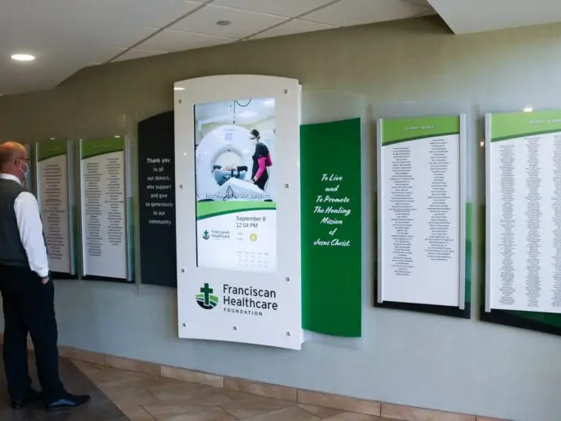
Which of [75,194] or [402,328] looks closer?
[402,328]

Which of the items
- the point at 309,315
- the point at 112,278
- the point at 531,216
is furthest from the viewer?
the point at 112,278

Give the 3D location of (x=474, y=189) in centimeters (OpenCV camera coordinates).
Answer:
(111, -12, 334)

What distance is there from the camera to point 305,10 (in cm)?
327

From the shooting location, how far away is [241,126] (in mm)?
3978

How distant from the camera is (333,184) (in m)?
3.73

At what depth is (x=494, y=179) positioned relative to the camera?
3265 millimetres

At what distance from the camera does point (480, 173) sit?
333 centimetres

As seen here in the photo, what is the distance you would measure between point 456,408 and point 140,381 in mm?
2324

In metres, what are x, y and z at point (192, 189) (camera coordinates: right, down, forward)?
(-0.63, -0.15, 4.17)

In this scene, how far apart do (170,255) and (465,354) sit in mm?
2210

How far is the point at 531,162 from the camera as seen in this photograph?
10.4ft

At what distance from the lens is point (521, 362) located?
3284 millimetres

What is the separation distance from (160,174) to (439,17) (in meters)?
2.27

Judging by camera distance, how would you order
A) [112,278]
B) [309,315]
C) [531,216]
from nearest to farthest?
1. [531,216]
2. [309,315]
3. [112,278]

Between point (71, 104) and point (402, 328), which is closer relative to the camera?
point (402, 328)

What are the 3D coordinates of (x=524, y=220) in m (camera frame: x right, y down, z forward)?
(1.34, 0.06, 3.21)

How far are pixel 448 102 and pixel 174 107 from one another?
1951 millimetres

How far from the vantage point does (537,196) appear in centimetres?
318

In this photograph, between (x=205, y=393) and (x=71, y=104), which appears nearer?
(x=205, y=393)

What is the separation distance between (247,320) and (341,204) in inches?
41.7

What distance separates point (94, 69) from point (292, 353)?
9.12 feet

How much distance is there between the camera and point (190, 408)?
3.89m
